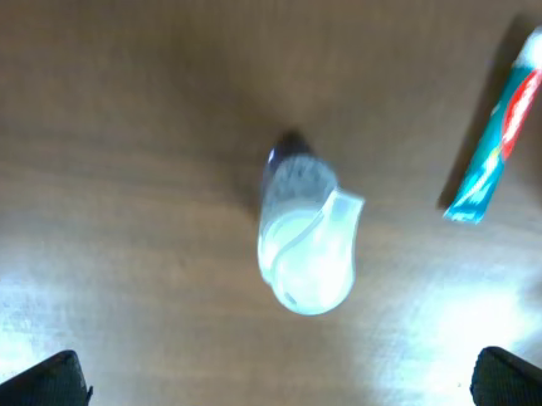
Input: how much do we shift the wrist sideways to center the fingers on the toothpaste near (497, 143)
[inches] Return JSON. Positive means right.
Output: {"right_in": 6.4}
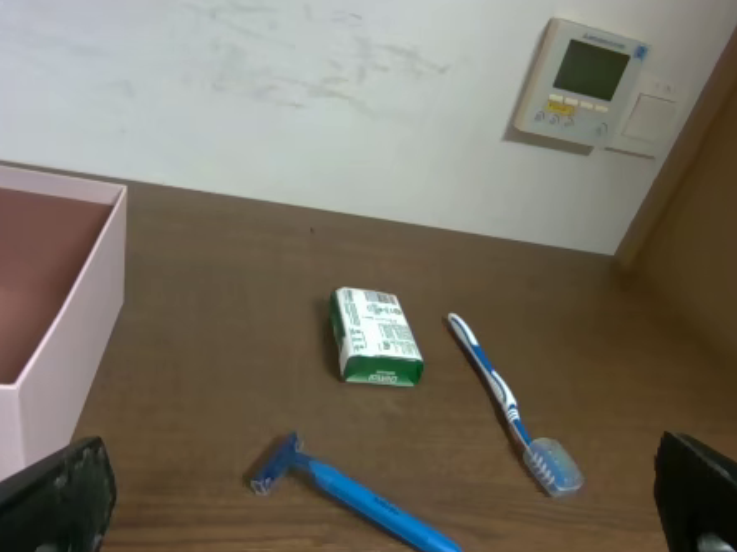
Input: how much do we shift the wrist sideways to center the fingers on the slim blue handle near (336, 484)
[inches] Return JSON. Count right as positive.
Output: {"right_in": -0.8}
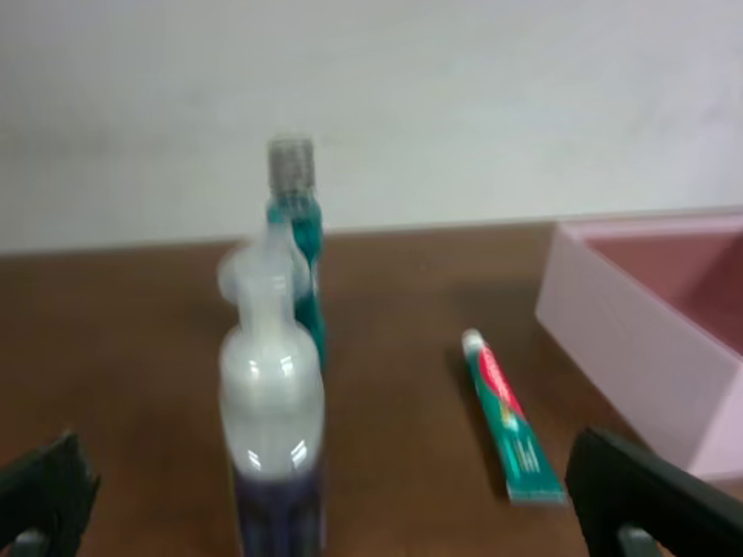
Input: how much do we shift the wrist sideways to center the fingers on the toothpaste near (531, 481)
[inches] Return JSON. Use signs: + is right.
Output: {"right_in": 4.5}
